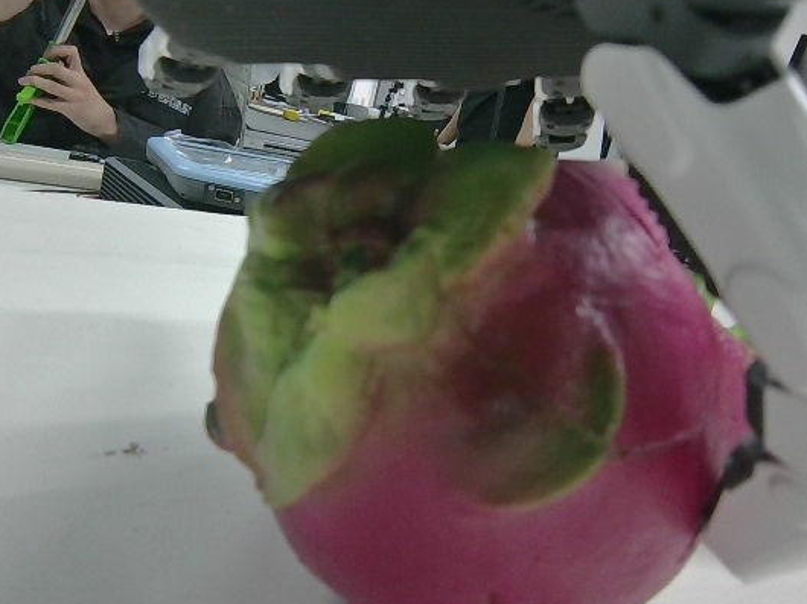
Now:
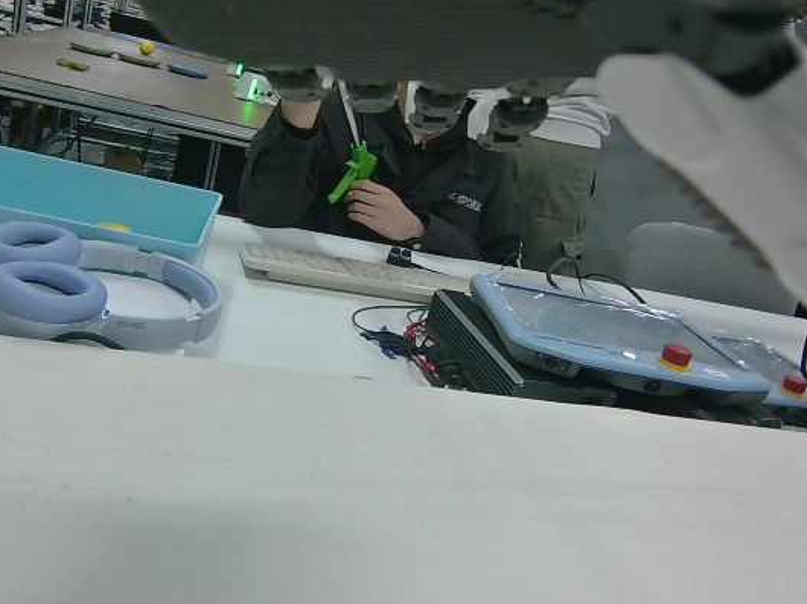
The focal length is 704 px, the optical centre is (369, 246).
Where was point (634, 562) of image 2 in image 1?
hidden
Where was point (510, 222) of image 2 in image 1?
[218, 123]
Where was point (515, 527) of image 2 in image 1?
[106, 280]
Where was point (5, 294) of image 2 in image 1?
out of view
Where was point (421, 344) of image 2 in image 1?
hidden
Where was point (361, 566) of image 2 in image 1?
out of view
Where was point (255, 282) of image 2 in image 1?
out of view
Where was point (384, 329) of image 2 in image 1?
hidden
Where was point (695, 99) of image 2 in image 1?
on the gripper
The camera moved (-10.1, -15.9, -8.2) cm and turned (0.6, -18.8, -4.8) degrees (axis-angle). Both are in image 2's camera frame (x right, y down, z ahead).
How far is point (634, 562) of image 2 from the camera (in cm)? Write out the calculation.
Same point in image 1: hidden, so can't triangulate
Depth by eye ~ 43.0 cm
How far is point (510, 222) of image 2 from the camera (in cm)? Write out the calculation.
Same point in image 1: (218, 123)
Lens distortion: small
With the camera's turn undone = (218, 123) rotated by (-0.6, 18.8, 4.8) degrees = (462, 130)
Shift in y = 130 - 222 = -92 px
Pixels from centre = 130 - 246 = -116 px
Depth = (focal length * move down - pixels from centre * move ahead) / shift = (704 * (-15.9) - (-116) * (-8.2)) / (-92) = (-11193.6 - 951.2) / (-92) = -12144.8 / (-92) = 132.0 cm
